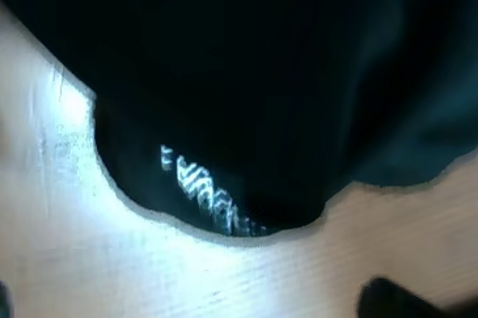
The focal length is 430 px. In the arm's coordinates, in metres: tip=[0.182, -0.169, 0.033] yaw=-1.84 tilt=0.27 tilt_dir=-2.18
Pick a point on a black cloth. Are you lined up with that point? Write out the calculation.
Black cloth: pixel (311, 46)
Where the gripper would land: (149, 197)
Offset right in the picture ~ 0.040 m
Offset up in the picture ~ 0.046 m
Picture right, in the arm's axes = (cos(yaw), sin(yaw)) = (cos(-1.84), sin(-1.84)) = (-0.266, -0.964)
Picture up, in the arm's axes = (-sin(yaw), cos(yaw)) = (0.964, -0.266)
Move = offset right * picture right + offset up * picture up = 0.040 * (-0.266, -0.964) + 0.046 * (0.964, -0.266) = (0.034, -0.051) m
New position = tip + move = (0.182, -0.169) + (0.034, -0.051) = (0.216, -0.220) m
Distance to move = sqrt(0.034**2 + (-0.051)**2) = 0.061 m
Lined up (within 0.02 m)? 0.061 >= 0.02, so no
